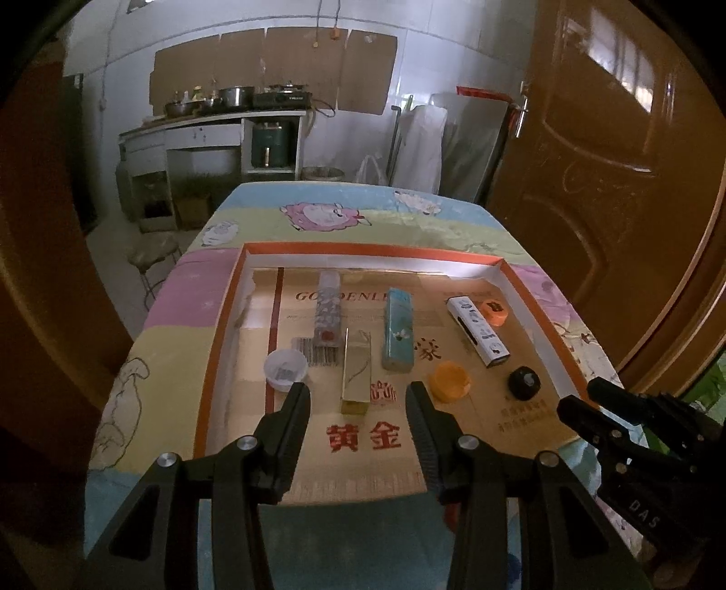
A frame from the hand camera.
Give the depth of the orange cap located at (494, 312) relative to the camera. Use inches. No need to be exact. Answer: Looks like 10 inches.
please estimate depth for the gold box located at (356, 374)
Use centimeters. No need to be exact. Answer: The camera is 18 centimeters from the gold box located at (356, 374).
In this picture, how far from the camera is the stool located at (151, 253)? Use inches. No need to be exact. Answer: It's roughly 36 inches from the lens.
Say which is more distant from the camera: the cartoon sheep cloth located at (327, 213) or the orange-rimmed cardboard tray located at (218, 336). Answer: Looks like the cartoon sheep cloth.
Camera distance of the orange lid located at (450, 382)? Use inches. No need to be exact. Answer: It's 8 inches away.
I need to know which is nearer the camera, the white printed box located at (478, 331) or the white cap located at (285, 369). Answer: the white cap
